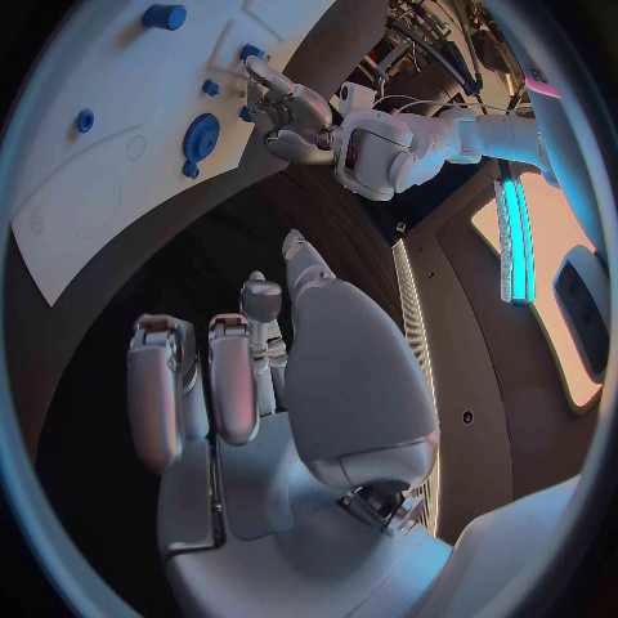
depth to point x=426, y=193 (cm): 236.5
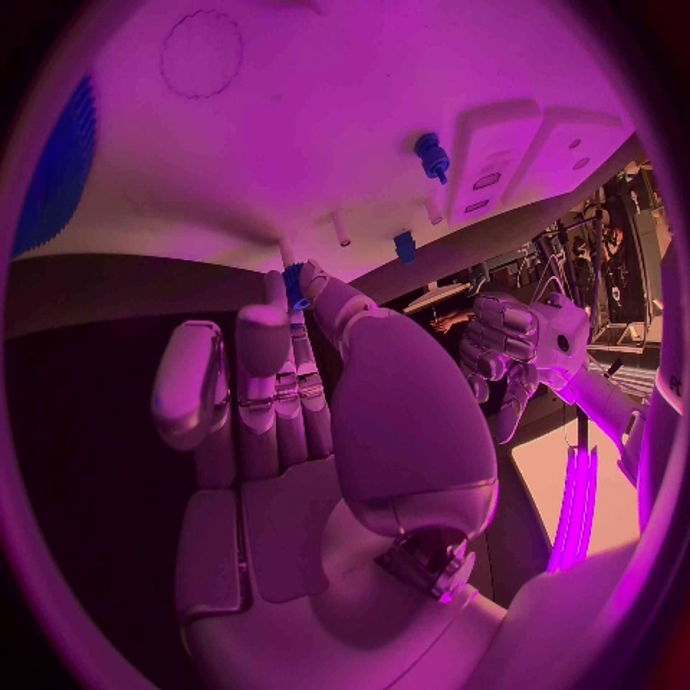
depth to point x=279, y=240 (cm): 12.5
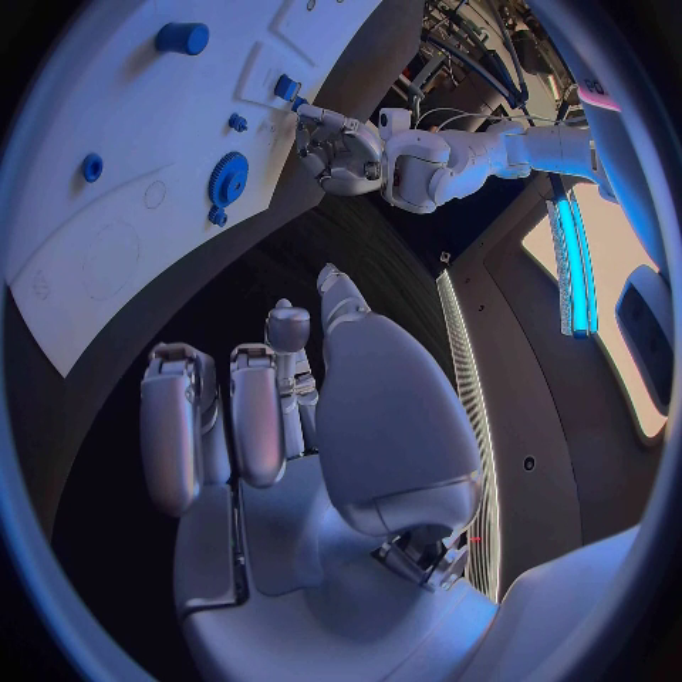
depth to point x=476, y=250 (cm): 237.5
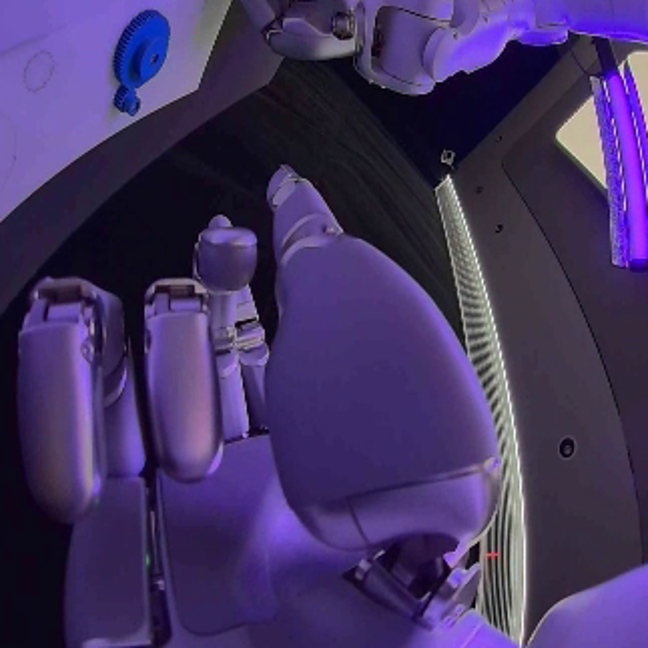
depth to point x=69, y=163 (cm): 14.9
